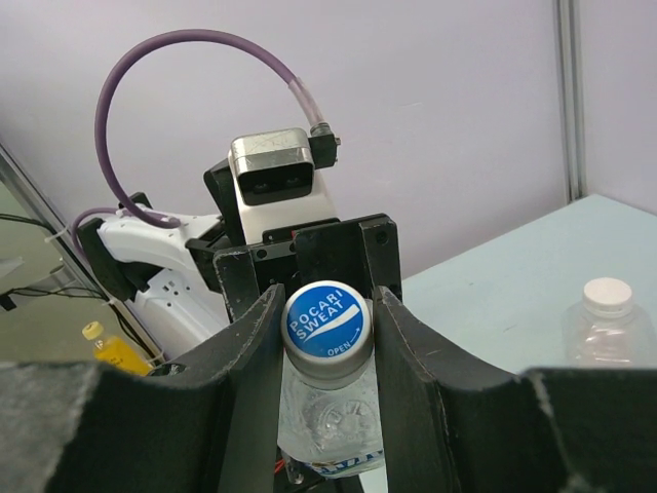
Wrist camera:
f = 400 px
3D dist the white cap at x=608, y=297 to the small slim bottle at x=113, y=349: 74.6 cm.
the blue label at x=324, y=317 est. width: 2.4 cm.
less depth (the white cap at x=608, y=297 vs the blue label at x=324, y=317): The blue label.
